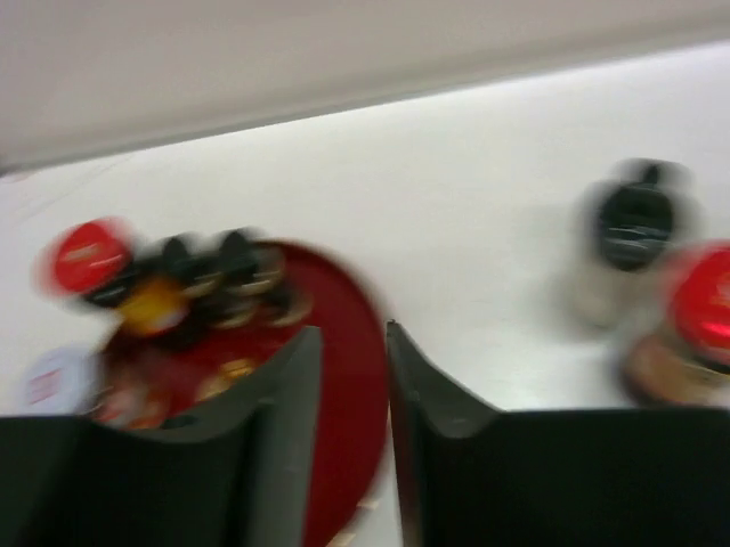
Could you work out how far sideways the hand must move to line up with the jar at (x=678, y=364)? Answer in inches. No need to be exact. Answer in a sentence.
The off-center distance of the jar at (x=678, y=364) from the gripper centerline is 6 inches right.
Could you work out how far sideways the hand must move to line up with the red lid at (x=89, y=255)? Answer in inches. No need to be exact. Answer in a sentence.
The off-center distance of the red lid at (x=89, y=255) from the gripper centerline is 8 inches left.
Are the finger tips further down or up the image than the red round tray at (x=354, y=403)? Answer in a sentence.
In the image, the finger tips appear further up.
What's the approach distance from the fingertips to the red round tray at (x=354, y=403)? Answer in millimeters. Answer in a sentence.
Moving straight along its axis, the tool tip reaches the level of the red round tray at (x=354, y=403) after 73 millimeters.
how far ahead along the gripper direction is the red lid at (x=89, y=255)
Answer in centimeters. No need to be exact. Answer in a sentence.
Only counting the approach direction, the red lid at (x=89, y=255) is forward of the fingertip plane by 14 centimeters.
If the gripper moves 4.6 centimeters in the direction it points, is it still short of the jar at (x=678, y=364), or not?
nope
